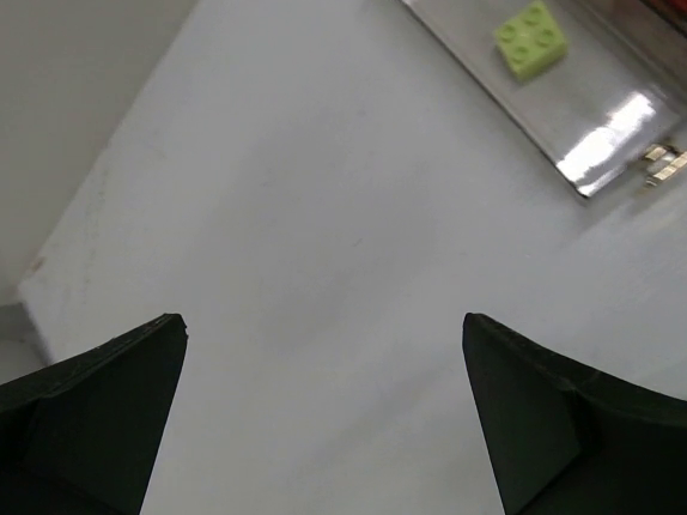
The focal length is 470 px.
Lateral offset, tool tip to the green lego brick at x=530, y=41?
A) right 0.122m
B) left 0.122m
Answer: A) right 0.122m
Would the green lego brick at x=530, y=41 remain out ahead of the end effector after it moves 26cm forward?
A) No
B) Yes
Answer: A) No
